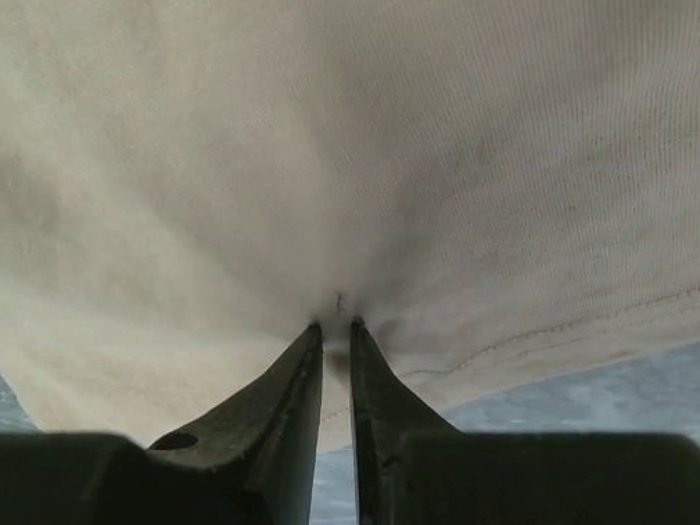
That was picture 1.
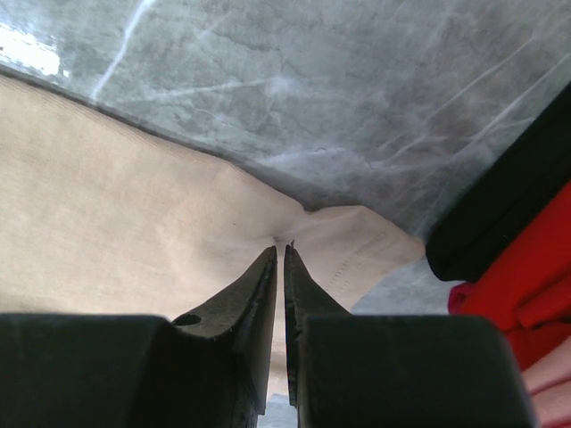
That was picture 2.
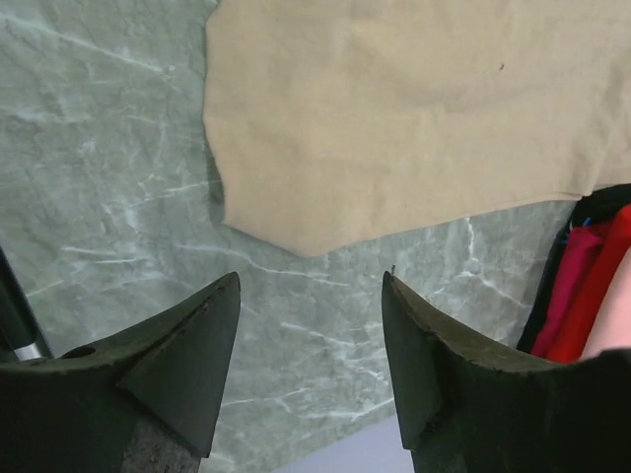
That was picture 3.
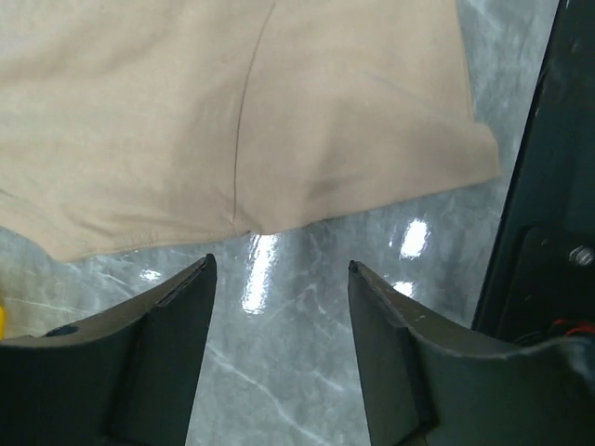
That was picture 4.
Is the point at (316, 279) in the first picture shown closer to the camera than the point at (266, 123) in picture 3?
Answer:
yes
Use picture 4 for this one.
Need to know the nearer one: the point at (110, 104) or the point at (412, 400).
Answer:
the point at (412, 400)
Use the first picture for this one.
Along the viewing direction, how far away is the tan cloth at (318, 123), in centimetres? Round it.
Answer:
around 9 cm
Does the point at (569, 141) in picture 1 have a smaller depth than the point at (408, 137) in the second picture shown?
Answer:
yes
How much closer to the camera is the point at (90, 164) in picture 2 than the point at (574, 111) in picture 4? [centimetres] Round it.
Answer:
12 cm
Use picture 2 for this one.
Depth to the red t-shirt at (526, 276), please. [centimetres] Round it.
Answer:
around 13 cm
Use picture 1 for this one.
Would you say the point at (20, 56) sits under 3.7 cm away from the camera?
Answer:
no
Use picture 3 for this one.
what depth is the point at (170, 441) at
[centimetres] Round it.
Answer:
around 8 cm
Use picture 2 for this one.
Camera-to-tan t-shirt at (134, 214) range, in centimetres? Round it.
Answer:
around 14 cm
